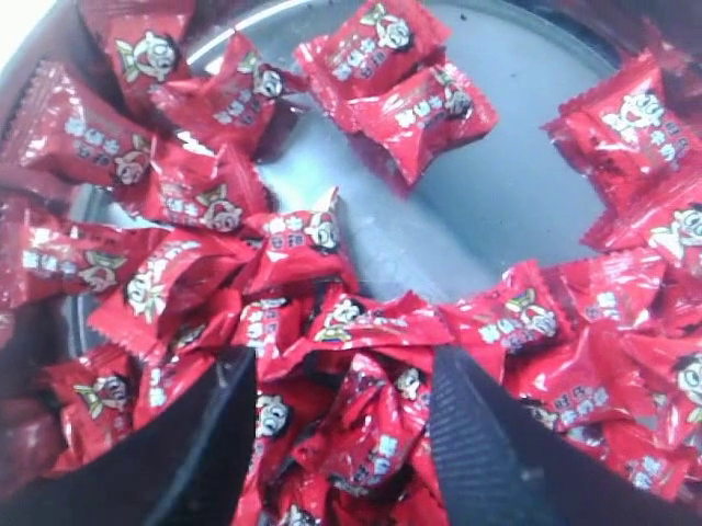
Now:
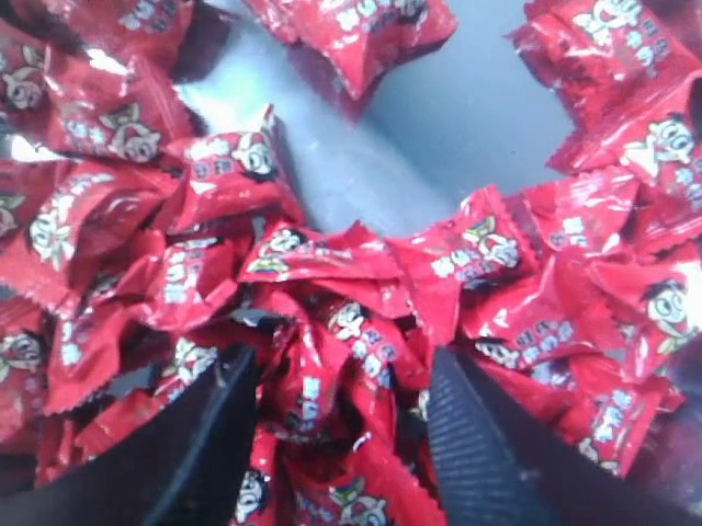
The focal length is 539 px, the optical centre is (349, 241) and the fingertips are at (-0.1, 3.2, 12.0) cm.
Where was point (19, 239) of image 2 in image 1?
[117, 294]
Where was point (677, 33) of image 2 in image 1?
[697, 131]
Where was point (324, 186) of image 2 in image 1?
[378, 258]
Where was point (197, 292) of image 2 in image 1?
[276, 347]
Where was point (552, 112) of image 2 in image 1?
[584, 195]
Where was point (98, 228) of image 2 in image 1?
[183, 287]
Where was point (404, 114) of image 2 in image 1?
[450, 194]
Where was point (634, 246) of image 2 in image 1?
[663, 320]
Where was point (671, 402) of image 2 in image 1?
[700, 471]
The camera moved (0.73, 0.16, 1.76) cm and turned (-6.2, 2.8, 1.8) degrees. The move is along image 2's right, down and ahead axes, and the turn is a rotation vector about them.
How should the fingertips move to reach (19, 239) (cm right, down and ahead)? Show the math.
Same point in image 1: (117, 294)
Lens distortion: small
Without the rotation = (117, 294) rotated by (6.2, -2.8, -1.8) degrees = (87, 244)
Disparity in x = 87 - 19 = 68 px
Pixels from centre = 87 - 349 = -262 px
Depth = (focal length × move right - pixels from centre × move ahead) / disparity = (539 × 0.73 - (-262) × 1.76) / 68 = (393.47 - (-461.12)) / 68 = 854.59 / 68 = 12.6 cm
Right of the camera = (x - centre x) × depth / focal length = (19 - 349) × 12.6 / 539 = -7.7 cm
Down from the camera = (y - centre y) × depth / focal length = (239 - 241) × 12.6 / 539 = 0.0 cm
From the fingertips = (right, down, depth) - fingertips = (-7.7, 0.0, 12.6) - (-0.1, 3.2, 12.0) = (-7.6, -3.2, 0.6) cm
Between the fingers? no
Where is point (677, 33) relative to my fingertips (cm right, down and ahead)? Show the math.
Same point in image 1: (697, 131)
Lens distortion: small
Without the rotation = (697, 131) rotated by (6.2, -2.8, -1.8) degrees = (666, 62)
Disparity in y = 62 - 33 = 29 px
Pixels from centre = 62 - 241 = -179 px
Depth = (focal length × move down - pixels from centre × move ahead) / disparity = (539 × 0.16 - (-179) × 1.76) / 29 = (86.24 - (-315.04)) / 29 = 401.28 / 29 = 13.8 cm
Right of the camera = (x - centre x) × depth / focal length = (677 - 349) × 13.8 / 539 = 8.4 cm
Down from the camera = (y - centre y) × depth / focal length = (33 - 241) × 13.8 / 539 = -5.3 cm
From the fingertips = (right, down, depth) - fingertips = (8.4, -5.3, 13.8) - (-0.1, 3.2, 12.0) = (8.5, -8.5, 1.8) cm
Between the fingers? no
